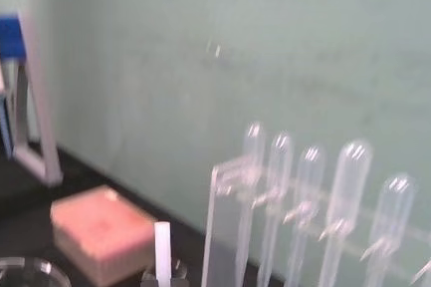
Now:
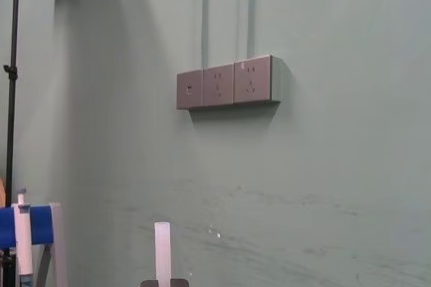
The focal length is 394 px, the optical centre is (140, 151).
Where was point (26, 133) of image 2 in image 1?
out of view
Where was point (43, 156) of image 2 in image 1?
out of view
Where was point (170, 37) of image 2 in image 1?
out of view
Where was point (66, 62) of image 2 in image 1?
out of view
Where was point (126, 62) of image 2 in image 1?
out of view
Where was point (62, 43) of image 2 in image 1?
out of view
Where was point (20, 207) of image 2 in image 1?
out of view
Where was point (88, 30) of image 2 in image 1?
out of view
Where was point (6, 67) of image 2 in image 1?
out of view
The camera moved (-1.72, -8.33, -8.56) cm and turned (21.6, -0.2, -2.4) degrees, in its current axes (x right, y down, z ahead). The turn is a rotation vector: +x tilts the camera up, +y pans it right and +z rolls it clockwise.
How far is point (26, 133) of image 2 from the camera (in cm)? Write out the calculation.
In image 1: out of view, so can't triangulate
Depth by eye ≈ 178.5 cm
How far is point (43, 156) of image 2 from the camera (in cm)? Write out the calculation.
In image 1: out of view, so can't triangulate
Depth by eye ≈ 163.3 cm
